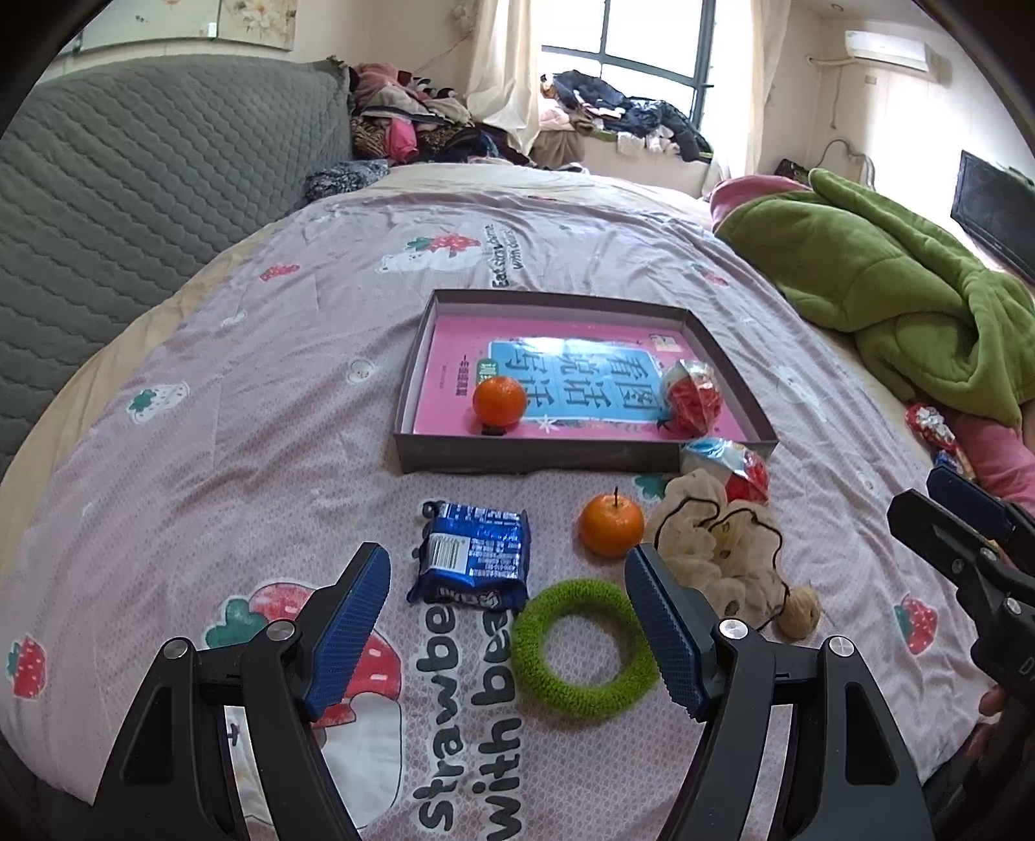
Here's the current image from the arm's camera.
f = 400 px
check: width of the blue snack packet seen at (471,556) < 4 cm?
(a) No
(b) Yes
a
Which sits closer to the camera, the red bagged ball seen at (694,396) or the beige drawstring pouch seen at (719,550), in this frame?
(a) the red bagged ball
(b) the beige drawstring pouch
b
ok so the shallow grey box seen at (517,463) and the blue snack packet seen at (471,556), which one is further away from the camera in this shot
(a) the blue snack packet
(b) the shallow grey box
b
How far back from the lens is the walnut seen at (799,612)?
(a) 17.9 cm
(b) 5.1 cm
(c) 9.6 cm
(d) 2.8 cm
a
